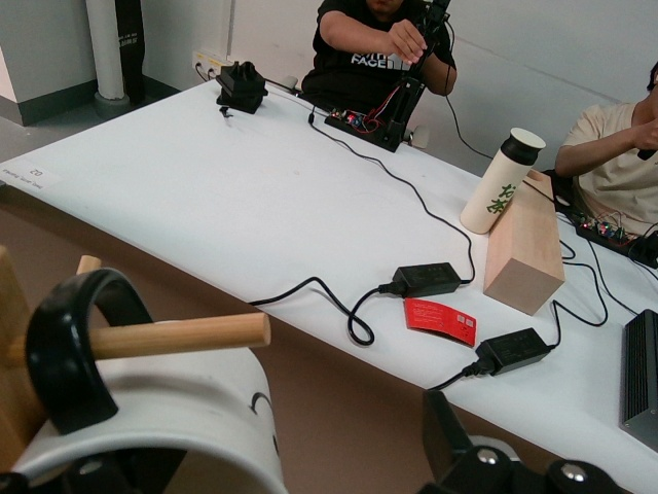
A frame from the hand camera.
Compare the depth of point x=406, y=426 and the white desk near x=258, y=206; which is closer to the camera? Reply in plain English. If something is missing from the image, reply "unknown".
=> Point x=406, y=426 is closer.
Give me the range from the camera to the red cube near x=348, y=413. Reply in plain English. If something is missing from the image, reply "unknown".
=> unknown
